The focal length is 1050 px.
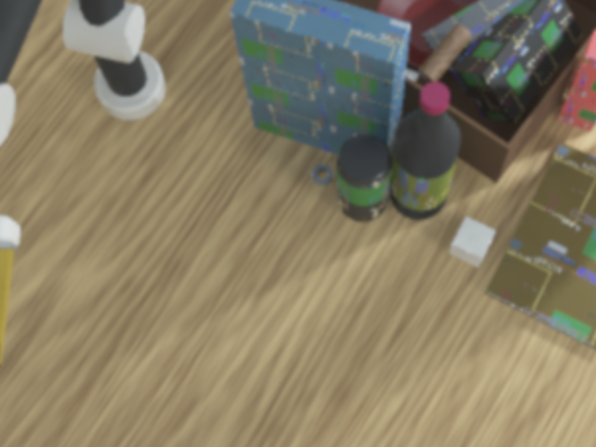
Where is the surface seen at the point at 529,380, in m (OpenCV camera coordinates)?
(0.287, 0.195, 1.302)

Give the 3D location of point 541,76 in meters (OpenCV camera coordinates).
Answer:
(0.323, -0.195, 1.377)

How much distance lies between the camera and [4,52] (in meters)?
1.117

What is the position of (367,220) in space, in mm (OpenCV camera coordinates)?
(90, -4, 1366)

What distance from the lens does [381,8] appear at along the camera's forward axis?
4.761 feet

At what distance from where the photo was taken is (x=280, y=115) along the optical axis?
1.355 m

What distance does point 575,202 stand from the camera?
1.358 meters

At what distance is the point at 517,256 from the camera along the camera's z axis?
52.72 inches

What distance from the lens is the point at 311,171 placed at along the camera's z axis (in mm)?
1390

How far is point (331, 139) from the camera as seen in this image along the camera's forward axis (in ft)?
4.483

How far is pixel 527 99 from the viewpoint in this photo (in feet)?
4.502

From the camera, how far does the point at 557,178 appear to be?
137.0 centimetres
